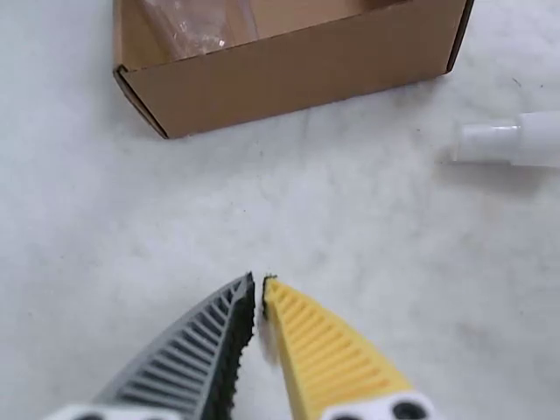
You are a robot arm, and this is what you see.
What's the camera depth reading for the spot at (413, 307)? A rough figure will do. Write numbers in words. Six inches
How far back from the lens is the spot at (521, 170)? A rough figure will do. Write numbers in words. Seven inches
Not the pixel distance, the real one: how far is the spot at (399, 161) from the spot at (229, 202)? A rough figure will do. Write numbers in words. Three inches
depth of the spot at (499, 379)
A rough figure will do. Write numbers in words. Six inches
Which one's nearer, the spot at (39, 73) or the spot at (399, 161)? The spot at (399, 161)
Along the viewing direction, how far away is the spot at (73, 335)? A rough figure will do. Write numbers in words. Seven inches
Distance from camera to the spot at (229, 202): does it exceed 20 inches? No
